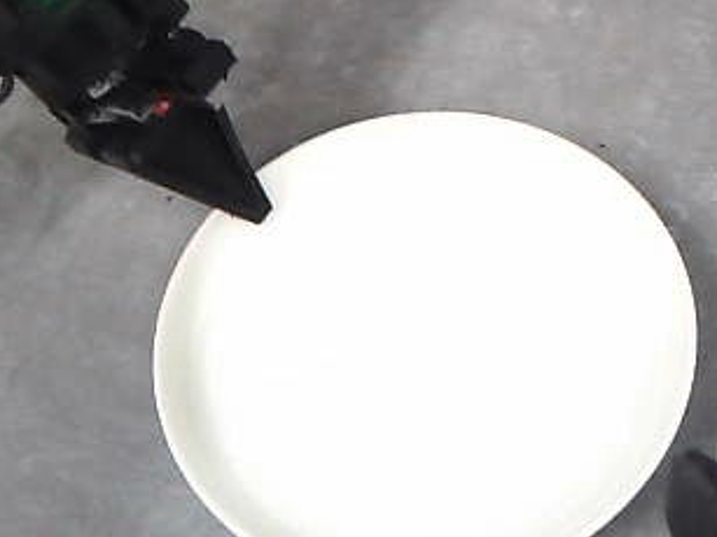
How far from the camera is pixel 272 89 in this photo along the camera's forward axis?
529 mm

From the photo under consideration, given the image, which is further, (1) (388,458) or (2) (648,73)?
(2) (648,73)

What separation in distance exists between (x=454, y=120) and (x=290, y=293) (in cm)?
10.4

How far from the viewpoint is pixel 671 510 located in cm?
12.6

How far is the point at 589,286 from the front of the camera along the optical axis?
0.435m

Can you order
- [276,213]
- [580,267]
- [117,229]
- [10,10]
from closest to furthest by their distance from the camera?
[10,10]
[580,267]
[276,213]
[117,229]

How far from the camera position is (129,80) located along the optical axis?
1.332ft

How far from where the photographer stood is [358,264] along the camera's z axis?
45.8cm

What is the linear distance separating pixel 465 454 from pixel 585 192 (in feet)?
0.389

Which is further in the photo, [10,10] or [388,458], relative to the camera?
[388,458]

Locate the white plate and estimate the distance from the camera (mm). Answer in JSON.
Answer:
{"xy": [426, 346], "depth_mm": 439}

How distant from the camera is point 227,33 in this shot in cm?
55.4

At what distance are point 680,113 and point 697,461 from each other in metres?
0.378

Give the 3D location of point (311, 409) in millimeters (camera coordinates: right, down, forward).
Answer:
(-19, 58, 431)

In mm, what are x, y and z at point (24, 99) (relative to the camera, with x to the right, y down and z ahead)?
(-181, -92, 558)

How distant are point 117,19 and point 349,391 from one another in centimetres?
17.4

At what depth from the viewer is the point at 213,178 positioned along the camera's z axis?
442 mm

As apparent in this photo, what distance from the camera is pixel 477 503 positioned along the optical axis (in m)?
0.402
